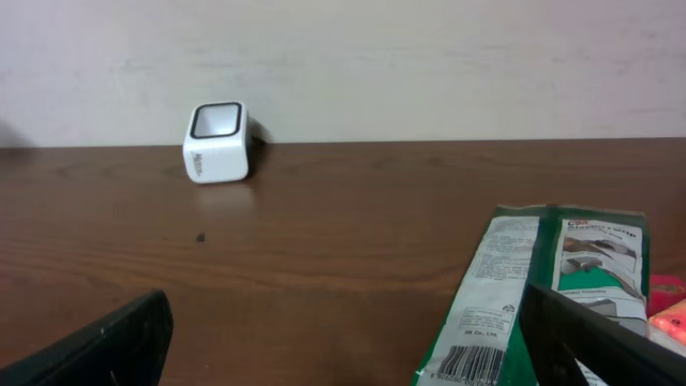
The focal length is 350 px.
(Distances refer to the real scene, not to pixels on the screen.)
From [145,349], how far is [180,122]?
62.1 centimetres

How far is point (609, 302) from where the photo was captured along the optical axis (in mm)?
222

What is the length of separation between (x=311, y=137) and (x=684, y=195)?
20.63 inches

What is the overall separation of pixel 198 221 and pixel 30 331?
182 millimetres

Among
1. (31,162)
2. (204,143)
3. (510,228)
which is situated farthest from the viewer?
(31,162)

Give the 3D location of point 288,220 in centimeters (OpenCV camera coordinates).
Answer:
(-6.1, 3.5, 42.1)

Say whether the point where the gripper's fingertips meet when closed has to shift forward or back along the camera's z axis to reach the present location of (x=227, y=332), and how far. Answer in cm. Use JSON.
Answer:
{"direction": "forward", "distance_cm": 19.3}

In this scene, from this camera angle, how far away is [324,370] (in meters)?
0.256

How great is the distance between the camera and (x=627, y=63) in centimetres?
52.4

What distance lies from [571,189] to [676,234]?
0.111 metres

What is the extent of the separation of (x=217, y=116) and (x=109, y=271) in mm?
266

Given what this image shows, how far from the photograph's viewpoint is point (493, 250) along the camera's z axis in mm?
331

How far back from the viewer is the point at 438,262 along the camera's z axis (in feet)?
1.138

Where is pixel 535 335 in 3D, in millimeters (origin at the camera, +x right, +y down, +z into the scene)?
(51, 37, 89)

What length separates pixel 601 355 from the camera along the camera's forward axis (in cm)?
6.8

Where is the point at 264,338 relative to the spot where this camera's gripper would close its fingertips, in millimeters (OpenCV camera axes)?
(-61, 85, 187)

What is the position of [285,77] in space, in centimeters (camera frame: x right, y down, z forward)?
(-8.9, -18.8, 57.5)

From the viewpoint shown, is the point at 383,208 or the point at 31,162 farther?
the point at 31,162

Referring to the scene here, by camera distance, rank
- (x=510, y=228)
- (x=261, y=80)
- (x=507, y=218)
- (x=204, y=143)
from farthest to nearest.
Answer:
(x=261, y=80)
(x=204, y=143)
(x=507, y=218)
(x=510, y=228)

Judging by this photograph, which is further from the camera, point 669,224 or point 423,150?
point 423,150

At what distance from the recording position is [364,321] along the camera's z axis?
0.955 feet

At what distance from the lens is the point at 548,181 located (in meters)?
0.466

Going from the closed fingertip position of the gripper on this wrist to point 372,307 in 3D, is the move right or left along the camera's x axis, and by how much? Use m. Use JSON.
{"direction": "right", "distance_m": 0.029}

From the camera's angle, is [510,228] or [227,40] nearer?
[510,228]

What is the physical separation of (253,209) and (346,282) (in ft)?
0.583

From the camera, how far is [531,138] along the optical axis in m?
0.593

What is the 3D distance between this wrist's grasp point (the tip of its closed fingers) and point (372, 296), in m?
0.229
